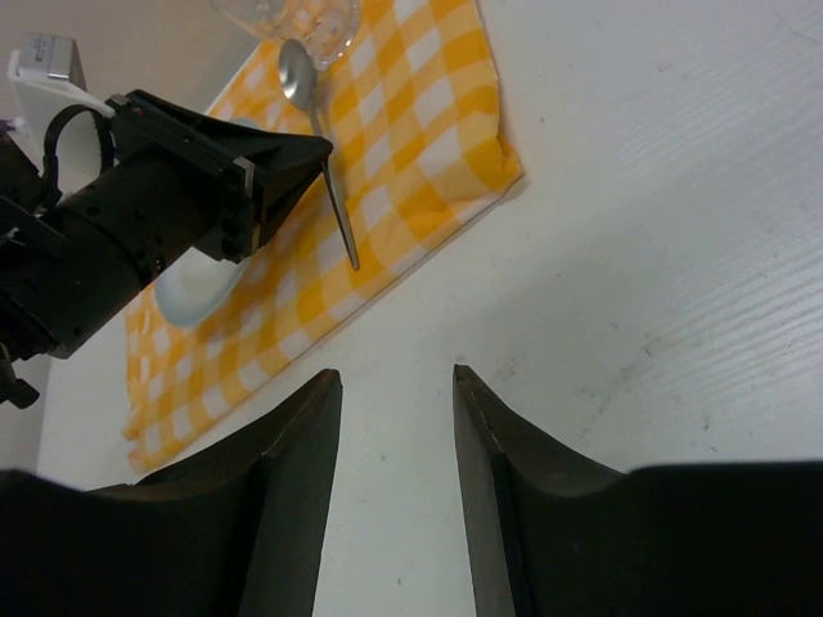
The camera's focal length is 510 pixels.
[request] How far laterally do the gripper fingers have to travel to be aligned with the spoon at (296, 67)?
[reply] Seen from the wrist camera, the spoon at (296, 67) is offset from the fingertips by 8.1 centimetres left.
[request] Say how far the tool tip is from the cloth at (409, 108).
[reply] The cloth at (409, 108) is located 21.8 centimetres from the end effector's fingertips.
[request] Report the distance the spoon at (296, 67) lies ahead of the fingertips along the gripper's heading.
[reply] In the gripper's forward direction, the gap from the tips to the spoon at (296, 67) measures 30.2 centimetres.
